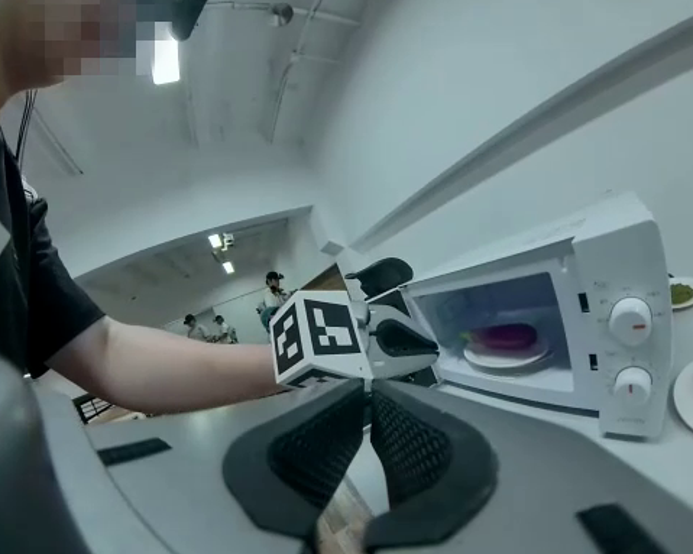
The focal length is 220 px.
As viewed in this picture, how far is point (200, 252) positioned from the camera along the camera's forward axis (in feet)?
13.796

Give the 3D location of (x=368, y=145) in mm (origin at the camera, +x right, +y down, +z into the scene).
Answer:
(168, -1140, 1714)

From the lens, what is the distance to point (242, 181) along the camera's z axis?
232.6 cm

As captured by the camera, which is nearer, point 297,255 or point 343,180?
point 343,180

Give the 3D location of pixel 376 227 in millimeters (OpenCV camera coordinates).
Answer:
(291, -481, 2077)

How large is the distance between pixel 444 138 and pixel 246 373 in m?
1.491

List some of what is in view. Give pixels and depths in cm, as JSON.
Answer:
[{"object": "white turntable plate", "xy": [505, 353], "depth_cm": 33.6}]

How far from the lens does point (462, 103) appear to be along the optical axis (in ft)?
3.057

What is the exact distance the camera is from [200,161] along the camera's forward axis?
2153 mm

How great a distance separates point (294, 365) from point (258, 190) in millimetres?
2657

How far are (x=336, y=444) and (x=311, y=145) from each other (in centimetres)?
303.1

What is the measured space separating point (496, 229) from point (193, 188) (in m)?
2.863

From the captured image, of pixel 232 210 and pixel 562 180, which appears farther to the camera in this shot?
pixel 232 210

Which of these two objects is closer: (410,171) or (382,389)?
(382,389)

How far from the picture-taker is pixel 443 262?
1.605 m

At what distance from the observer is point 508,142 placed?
88.9cm

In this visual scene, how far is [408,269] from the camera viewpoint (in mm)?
845

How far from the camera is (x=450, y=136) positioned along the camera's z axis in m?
1.084
